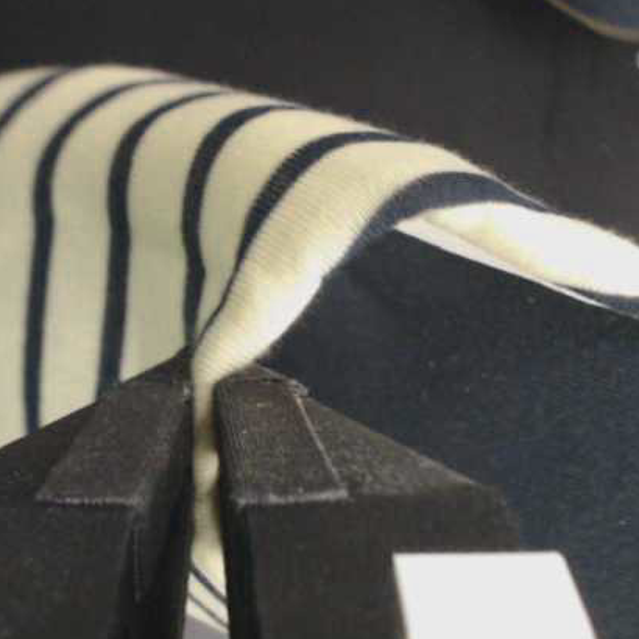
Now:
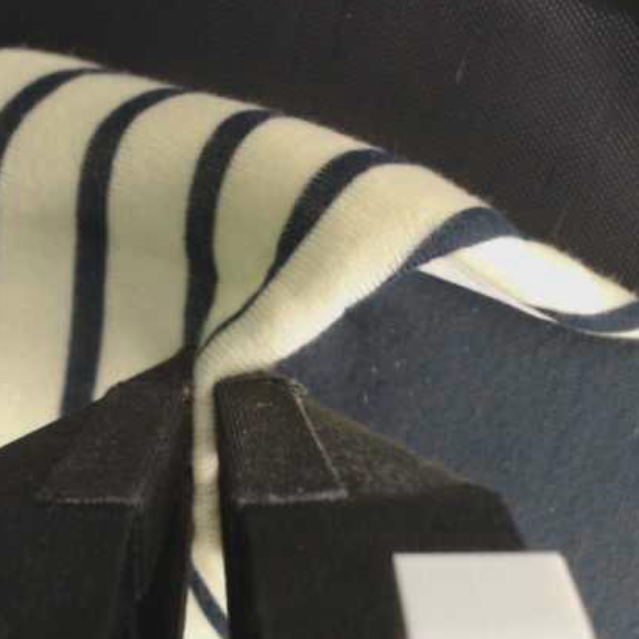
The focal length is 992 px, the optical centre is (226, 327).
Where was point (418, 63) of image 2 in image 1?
[247, 4]
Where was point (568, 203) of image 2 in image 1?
[397, 80]
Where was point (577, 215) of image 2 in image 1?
[408, 88]
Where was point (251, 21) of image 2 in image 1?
[112, 9]
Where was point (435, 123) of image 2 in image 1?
[274, 47]
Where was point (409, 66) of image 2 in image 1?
[241, 9]
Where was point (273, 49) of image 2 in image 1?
[134, 25]
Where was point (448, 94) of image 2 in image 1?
[277, 21]
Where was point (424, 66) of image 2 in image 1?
[253, 5]
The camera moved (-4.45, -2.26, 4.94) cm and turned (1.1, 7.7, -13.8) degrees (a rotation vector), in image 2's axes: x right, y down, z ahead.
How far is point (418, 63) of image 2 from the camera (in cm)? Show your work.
Match in image 1: (247, 4)
Lens distortion: small
Corrected for the turn = (247, 4) rotated by (-1.1, -7.7, 13.8) degrees = (189, 23)
Parallax in x = 189 - 418 = -229 px
Pixels from centre = 189 - 226 = -37 px
Depth = (focal length * move right - pixels from centre * move ahead) / parallax = (992 * (-4.45) - (-37) * 4.94) / (-229) = (-4414.4 - (-182.78)) / (-229) = -4231.62 / (-229) = 18.5 cm
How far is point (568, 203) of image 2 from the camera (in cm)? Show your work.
Match in image 1: (397, 80)
Lens distortion: small
Corrected for the turn = (397, 80) rotated by (-1.1, -7.7, 13.8) degrees = (313, 135)
Parallax in x = 313 - 568 = -255 px
Pixels from centre = 313 - 226 = 87 px
Depth = (focal length * move right - pixels from centre * move ahead) / parallax = (992 * (-4.45) - 87 * 4.94) / (-255) = (-4414.4 - 429.78) / (-255) = -4844.18 / (-255) = 19.0 cm
